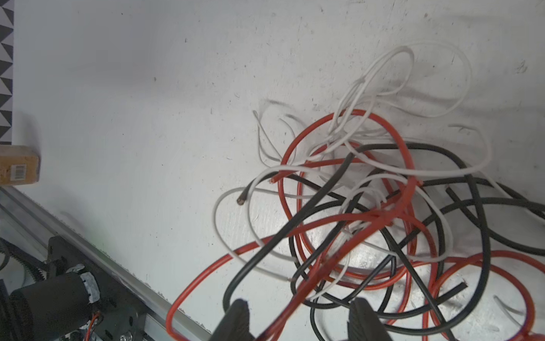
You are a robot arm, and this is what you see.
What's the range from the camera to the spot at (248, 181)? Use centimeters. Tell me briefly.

The spot at (248, 181) appears at a camera distance of 20.8 cm.

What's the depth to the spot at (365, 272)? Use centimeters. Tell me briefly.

In this image, the depth of the spot at (365, 272) is roughly 16.2 cm.

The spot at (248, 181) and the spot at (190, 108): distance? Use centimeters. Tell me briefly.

A string stretched from the spot at (248, 181) to the spot at (190, 108) would measure 8.9 cm.

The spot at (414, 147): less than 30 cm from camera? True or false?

true

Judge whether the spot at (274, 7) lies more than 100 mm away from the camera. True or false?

true

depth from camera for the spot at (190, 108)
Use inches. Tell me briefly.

From where the picture was taken, the spot at (190, 108) is about 9.5 in away.

